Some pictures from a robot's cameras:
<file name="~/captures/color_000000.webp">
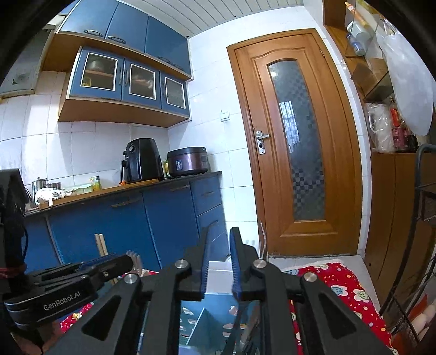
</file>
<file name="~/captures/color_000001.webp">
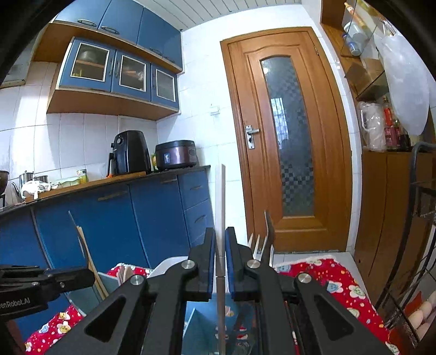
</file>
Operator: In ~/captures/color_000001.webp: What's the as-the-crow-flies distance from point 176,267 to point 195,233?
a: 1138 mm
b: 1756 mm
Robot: a
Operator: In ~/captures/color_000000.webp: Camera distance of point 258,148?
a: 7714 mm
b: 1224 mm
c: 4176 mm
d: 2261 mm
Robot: b
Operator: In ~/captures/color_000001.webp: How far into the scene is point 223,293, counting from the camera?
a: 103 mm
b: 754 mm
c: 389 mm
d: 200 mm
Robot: a
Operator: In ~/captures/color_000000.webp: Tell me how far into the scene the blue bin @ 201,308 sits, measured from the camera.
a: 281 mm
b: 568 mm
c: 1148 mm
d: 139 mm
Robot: d
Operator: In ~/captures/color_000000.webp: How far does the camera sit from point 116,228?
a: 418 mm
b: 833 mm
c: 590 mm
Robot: c
